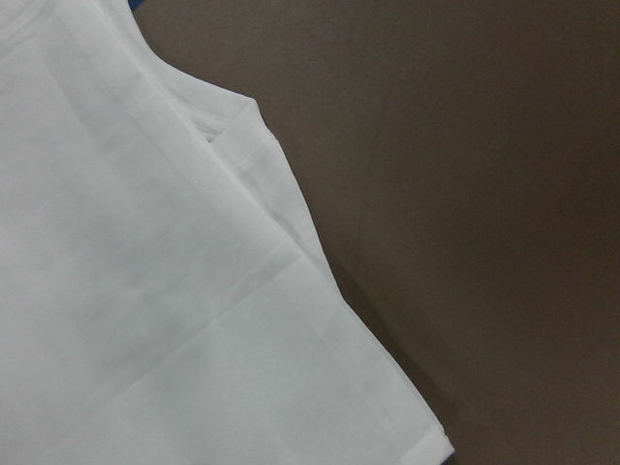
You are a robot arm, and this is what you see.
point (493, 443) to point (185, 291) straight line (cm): 18.5
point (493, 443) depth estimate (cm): 22.9
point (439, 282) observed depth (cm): 24.3
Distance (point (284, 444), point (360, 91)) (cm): 20.2
